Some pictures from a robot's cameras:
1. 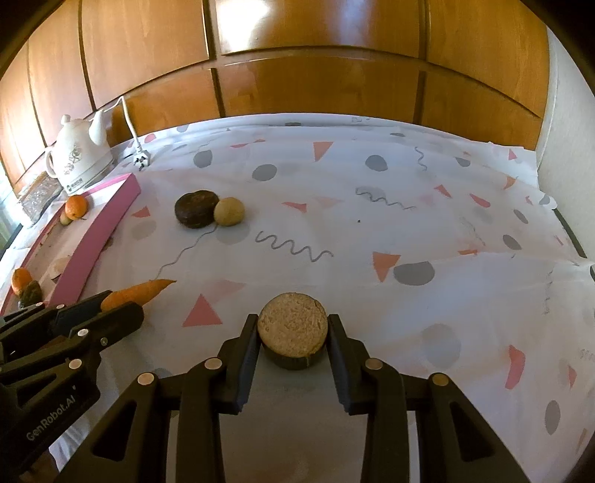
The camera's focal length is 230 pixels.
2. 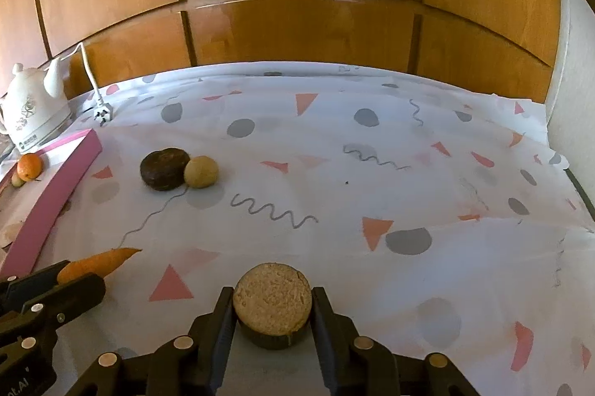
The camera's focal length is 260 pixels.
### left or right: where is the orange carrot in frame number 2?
Left.

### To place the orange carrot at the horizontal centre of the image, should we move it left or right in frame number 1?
Right.

